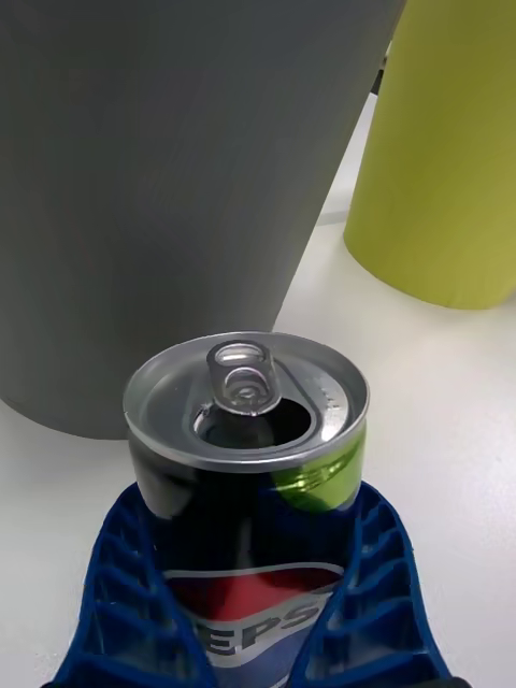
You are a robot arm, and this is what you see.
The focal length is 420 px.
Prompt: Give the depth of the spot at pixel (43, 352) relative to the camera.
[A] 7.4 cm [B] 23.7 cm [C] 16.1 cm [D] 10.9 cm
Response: C

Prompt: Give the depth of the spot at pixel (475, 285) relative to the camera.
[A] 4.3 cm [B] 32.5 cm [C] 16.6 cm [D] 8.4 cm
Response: B

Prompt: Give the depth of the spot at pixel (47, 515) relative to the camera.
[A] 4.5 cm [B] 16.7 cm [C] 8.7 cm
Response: B

